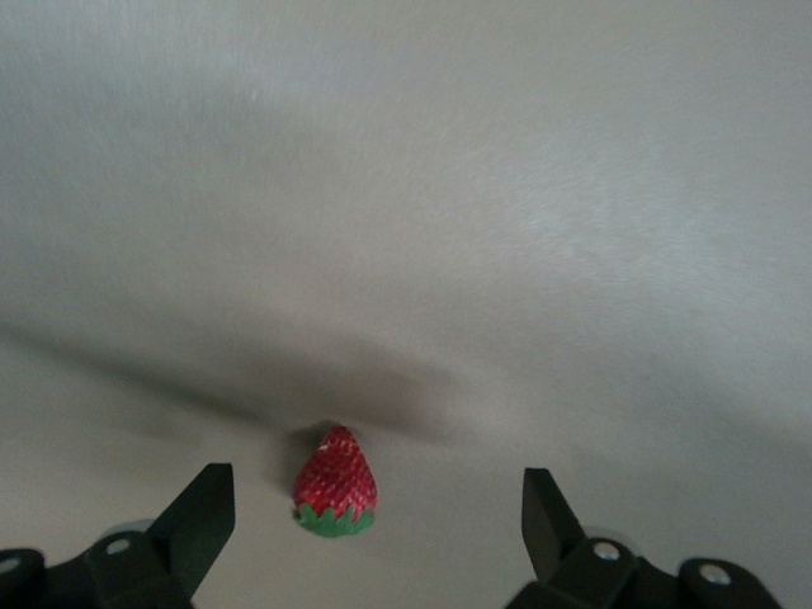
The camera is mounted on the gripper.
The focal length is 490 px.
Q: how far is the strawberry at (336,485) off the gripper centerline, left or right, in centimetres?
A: left: 1.4
